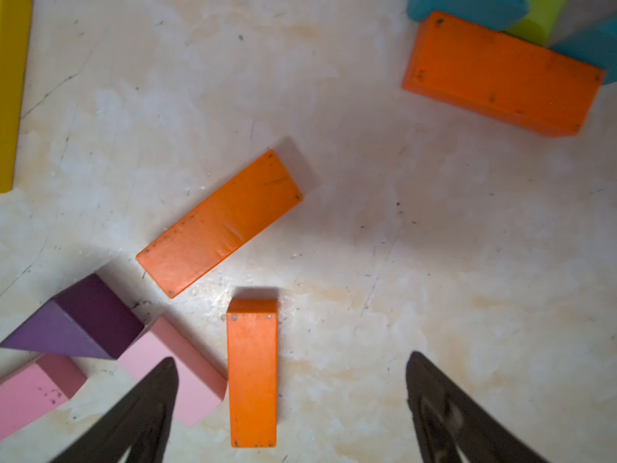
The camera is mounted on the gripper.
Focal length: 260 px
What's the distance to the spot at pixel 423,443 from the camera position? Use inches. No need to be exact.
roughly 3 in

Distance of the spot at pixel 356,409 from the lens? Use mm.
roughly 182 mm

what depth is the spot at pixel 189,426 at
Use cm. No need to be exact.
roughly 16 cm

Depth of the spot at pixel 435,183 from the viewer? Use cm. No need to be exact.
roughly 16 cm

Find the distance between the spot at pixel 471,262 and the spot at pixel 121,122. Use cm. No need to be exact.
roughly 21 cm

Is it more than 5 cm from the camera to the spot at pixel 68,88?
yes

